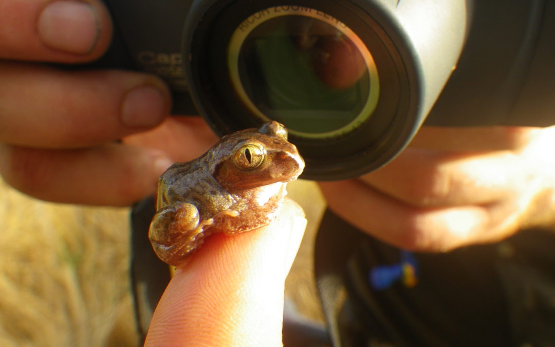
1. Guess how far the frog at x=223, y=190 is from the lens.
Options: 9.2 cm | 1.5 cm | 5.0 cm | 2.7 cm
9.2 cm
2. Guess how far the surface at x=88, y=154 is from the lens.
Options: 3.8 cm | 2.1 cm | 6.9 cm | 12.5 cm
12.5 cm
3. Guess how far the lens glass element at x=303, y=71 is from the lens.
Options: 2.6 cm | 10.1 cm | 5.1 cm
10.1 cm
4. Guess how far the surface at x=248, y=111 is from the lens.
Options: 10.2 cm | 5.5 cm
10.2 cm
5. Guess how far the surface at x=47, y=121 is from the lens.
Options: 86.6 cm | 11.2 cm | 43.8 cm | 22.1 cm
11.2 cm
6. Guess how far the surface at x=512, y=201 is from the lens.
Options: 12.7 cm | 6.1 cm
12.7 cm
